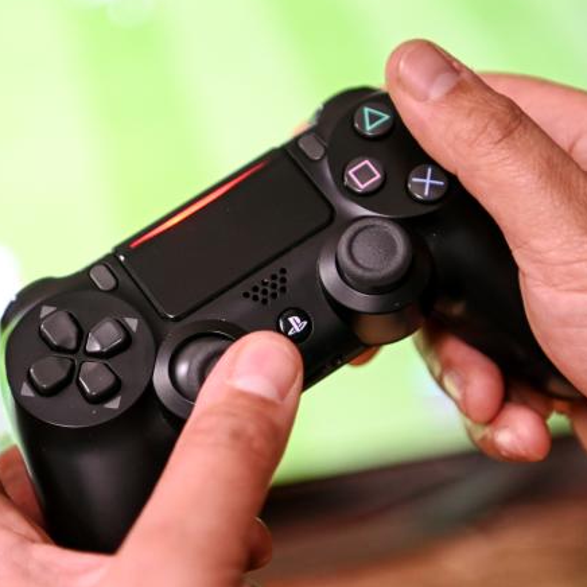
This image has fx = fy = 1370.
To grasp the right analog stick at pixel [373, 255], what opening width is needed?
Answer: Roughly 2.1 cm.
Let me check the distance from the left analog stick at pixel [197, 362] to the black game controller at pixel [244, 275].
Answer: Around 3.3 cm.
